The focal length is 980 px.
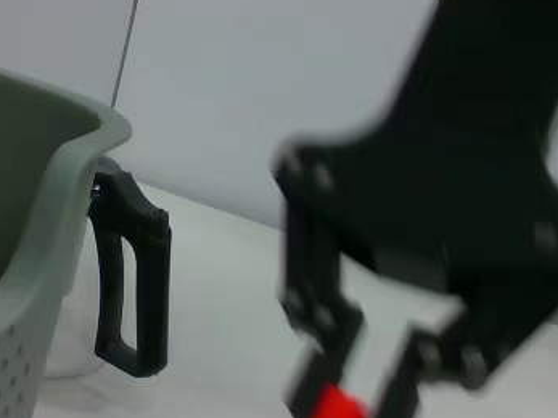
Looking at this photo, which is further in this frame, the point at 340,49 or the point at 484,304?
the point at 340,49

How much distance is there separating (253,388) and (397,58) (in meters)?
0.386

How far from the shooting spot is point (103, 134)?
0.922 feet

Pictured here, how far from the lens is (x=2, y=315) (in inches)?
9.17

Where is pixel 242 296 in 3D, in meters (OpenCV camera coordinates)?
(-0.027, 0.065, 0.728)

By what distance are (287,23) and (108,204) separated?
423 mm

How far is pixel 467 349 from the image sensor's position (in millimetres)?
321

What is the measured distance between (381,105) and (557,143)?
5.89 inches

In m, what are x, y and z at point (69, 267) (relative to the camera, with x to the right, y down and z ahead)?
(-0.066, 0.019, 0.304)

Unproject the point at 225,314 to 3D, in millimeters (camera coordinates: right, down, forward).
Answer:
(-37, 74, 687)

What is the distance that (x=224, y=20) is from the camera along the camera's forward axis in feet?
2.914

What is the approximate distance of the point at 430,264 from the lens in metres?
0.316

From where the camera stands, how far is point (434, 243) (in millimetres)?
315

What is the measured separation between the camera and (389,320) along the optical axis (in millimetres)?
766

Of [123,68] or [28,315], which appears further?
[123,68]

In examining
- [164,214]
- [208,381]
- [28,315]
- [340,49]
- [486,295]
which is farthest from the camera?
[340,49]

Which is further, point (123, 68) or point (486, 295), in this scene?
point (123, 68)

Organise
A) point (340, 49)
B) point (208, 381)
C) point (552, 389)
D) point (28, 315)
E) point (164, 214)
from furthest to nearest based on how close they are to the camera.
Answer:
point (340, 49), point (552, 389), point (208, 381), point (164, 214), point (28, 315)

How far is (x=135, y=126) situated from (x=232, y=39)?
0.416ft

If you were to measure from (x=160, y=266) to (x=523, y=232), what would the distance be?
0.769 feet

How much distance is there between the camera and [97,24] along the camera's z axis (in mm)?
843

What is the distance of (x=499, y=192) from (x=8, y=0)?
482 millimetres

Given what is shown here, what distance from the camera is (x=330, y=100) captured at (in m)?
0.888
